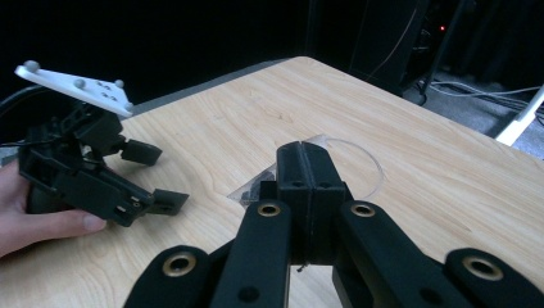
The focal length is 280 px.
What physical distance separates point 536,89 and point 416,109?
1818 mm

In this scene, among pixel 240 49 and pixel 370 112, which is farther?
pixel 240 49

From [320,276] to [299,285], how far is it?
2.0cm

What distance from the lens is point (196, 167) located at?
0.34m

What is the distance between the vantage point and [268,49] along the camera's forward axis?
4.014 ft

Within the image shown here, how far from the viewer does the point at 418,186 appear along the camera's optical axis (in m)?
0.32

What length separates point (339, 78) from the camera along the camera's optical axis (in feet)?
1.71

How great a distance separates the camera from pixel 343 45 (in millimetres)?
1474

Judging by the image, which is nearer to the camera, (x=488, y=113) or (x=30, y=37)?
(x=30, y=37)

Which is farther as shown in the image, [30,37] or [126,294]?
[30,37]

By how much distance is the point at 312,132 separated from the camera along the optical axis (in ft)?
1.30

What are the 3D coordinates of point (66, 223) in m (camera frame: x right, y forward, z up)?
(-0.167, 0.225, -0.057)

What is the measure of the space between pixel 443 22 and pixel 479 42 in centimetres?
32.2

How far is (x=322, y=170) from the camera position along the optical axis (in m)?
0.09

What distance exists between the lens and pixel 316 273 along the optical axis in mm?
243

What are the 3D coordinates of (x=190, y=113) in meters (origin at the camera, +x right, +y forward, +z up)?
(-0.123, 0.422, 0.061)

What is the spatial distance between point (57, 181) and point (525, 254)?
1.344 ft

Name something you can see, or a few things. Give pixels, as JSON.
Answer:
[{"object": "small clear bag", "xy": [255, 185]}]
